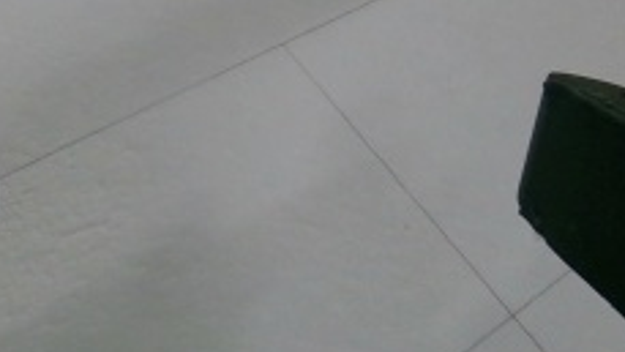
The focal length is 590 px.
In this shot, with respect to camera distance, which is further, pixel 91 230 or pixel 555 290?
pixel 555 290

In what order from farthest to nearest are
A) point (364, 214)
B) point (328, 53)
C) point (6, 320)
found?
1. point (328, 53)
2. point (364, 214)
3. point (6, 320)

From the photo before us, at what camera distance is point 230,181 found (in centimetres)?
14.7

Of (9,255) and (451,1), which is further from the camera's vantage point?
(451,1)

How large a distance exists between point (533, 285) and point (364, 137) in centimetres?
5.4

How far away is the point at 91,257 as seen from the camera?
0.429 feet

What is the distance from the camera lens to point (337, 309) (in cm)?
13.9

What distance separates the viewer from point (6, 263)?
4.95 inches

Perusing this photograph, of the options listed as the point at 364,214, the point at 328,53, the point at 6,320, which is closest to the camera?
the point at 6,320

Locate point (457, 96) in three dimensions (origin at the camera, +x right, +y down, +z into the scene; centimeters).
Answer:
(4.0, -2.2, 17.4)

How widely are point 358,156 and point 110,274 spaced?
0.069 meters

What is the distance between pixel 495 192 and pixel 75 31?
0.401 ft

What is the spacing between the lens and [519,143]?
0.562ft

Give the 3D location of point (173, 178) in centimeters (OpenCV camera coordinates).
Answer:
(-3.5, 0.1, 14.4)

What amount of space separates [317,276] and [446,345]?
0.032 meters

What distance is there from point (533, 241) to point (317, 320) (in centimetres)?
6.0

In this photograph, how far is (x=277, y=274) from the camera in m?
0.139

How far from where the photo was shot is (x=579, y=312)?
0.152m

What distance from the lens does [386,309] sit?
14.1 centimetres

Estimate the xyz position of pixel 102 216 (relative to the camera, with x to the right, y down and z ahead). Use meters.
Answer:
(-0.050, 0.010, 0.136)

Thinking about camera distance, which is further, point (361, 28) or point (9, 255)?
point (361, 28)

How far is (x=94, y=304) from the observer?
0.414 ft

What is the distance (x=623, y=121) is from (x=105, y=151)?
111mm
